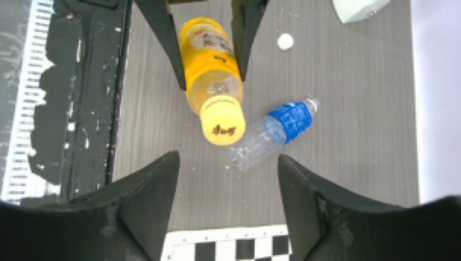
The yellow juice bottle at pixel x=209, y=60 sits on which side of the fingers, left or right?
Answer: Left
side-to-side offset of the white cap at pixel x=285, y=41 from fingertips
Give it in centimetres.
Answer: 11.4 cm to the right
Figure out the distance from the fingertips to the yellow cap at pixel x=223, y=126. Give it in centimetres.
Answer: 2.1 cm
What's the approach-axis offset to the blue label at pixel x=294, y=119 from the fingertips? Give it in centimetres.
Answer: 20.2 cm
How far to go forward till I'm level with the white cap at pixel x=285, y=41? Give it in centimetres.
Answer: 37.6 cm
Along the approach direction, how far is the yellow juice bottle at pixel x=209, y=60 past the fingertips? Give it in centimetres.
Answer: 9.1 cm
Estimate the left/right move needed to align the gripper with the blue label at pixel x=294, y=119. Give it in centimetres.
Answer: 11.4 cm to the right
